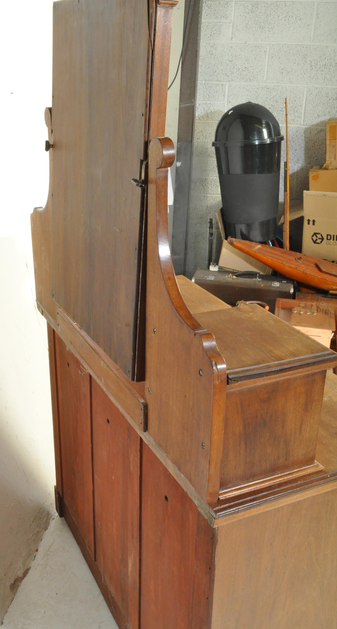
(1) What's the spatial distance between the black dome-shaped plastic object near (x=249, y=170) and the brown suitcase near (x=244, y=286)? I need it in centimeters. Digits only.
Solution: 62
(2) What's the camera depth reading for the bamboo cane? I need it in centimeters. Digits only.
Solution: 429
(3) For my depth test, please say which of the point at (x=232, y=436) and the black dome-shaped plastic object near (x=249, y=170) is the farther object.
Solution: black dome-shaped plastic object near (x=249, y=170)
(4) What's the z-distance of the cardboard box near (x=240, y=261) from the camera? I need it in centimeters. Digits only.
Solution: 431
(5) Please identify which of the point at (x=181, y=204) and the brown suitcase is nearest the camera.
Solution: brown suitcase
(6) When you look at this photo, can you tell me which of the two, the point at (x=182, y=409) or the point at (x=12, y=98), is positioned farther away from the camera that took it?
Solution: point at (x=12, y=98)
